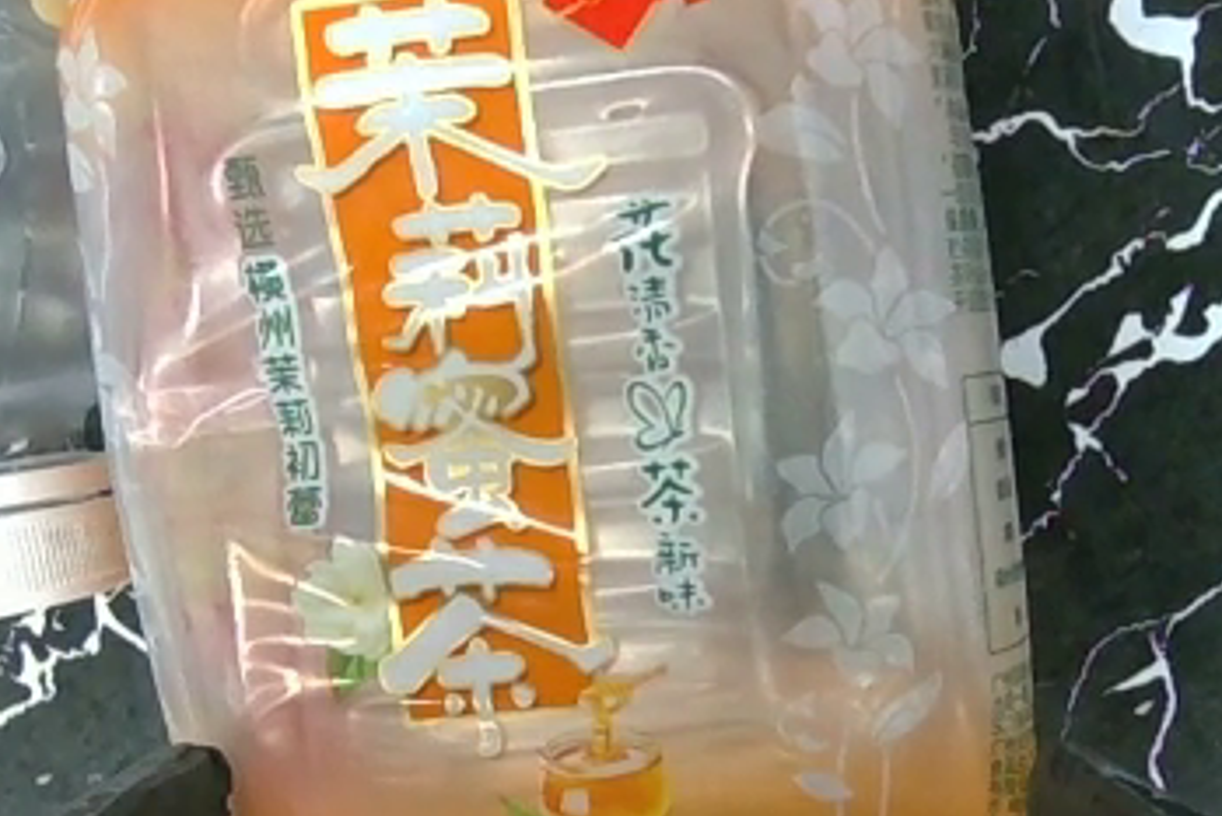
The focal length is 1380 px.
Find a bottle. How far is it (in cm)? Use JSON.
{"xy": [519, 110], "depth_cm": 13.1}
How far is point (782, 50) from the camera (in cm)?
12.8
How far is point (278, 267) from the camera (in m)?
0.139
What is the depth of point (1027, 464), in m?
0.207
